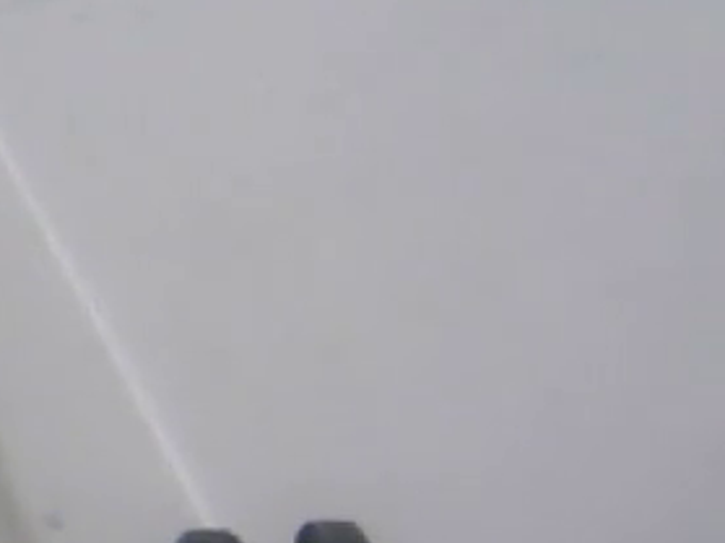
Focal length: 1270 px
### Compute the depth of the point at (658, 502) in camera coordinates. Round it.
about 16 cm

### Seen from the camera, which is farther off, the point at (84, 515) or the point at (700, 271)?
the point at (700, 271)

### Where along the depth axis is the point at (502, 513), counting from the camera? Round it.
about 16 cm

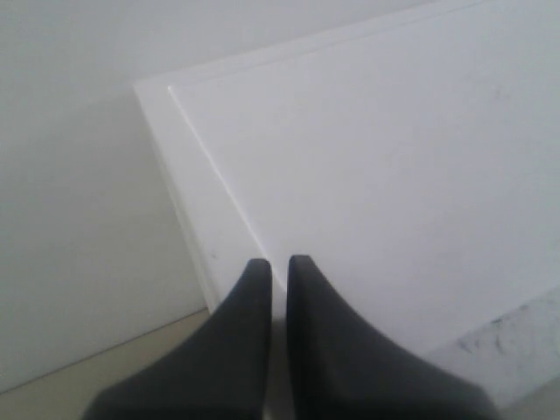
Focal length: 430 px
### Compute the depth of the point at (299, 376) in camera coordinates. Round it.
about 9 cm

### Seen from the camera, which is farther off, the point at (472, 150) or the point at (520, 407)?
the point at (472, 150)

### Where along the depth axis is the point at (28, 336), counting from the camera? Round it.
about 31 cm

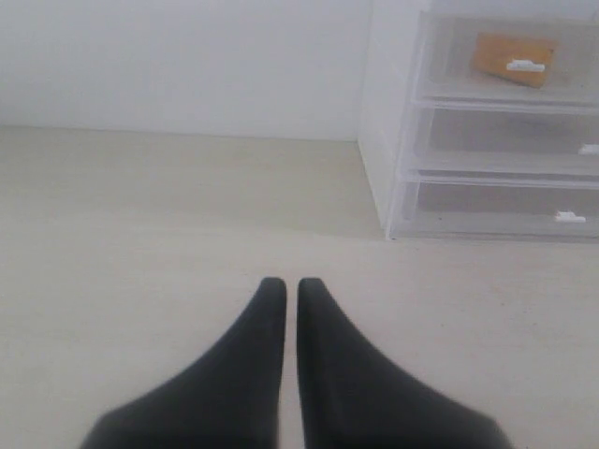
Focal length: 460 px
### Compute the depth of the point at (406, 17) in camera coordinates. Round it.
about 40 cm

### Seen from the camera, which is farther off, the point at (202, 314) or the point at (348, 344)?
the point at (202, 314)

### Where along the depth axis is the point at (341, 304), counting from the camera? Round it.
about 34 cm

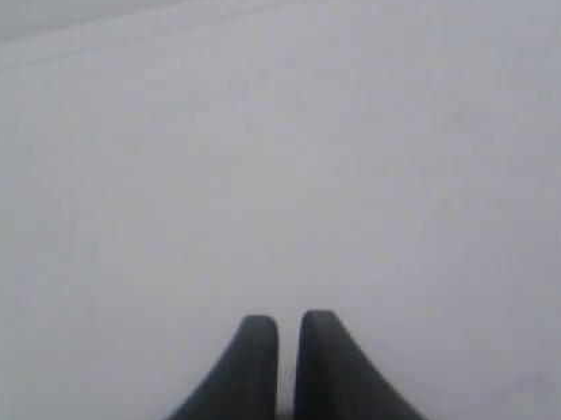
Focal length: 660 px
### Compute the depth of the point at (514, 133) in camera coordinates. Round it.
about 20 cm

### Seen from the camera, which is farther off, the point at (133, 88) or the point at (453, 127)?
the point at (133, 88)

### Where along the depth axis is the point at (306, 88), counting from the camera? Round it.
about 22 cm

